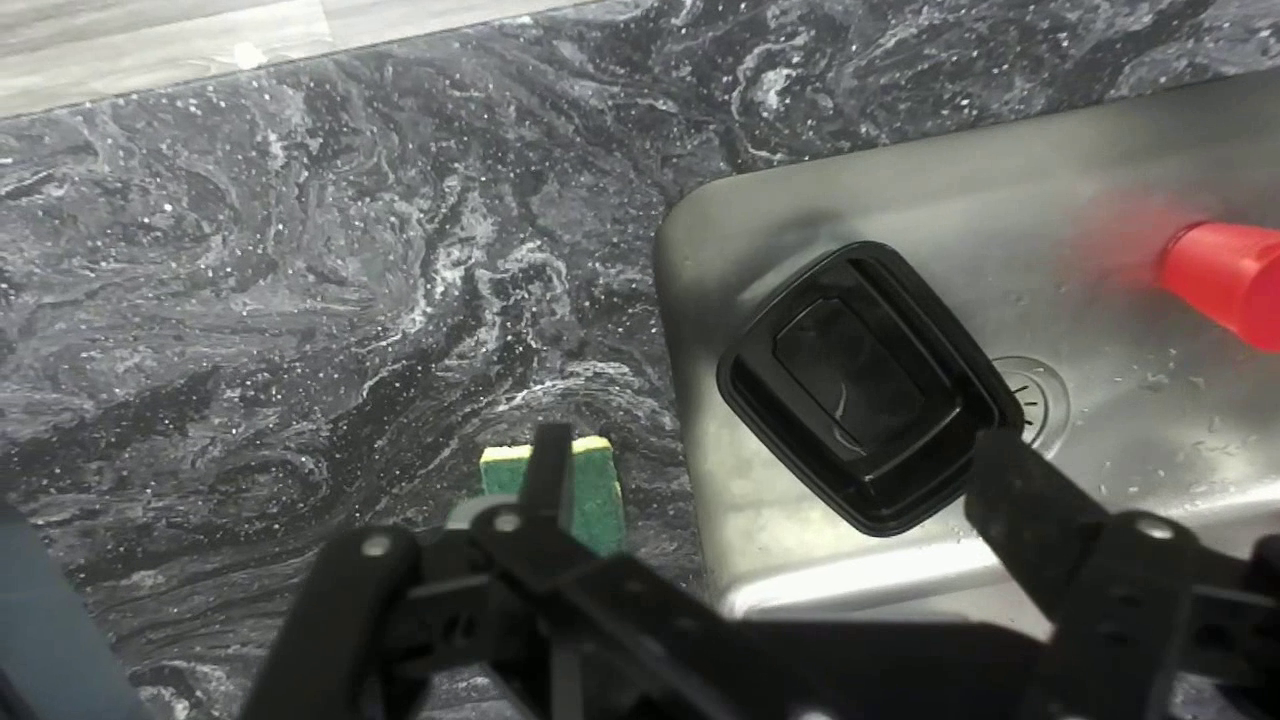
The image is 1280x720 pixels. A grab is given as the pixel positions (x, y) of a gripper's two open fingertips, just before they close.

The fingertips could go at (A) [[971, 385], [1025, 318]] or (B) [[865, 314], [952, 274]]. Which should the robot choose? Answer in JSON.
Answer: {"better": "B", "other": "finger_hits_object"}

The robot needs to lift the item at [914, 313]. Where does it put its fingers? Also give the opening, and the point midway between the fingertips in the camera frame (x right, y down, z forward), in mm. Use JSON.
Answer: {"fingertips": [[894, 332], [936, 272]], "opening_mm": 49, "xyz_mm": [191, -42, 510]}

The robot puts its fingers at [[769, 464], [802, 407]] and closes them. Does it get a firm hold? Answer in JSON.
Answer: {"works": true}

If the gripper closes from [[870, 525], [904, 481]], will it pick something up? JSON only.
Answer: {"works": false, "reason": "slips"}

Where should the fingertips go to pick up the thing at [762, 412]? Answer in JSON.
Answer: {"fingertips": [[782, 474], [819, 429]]}

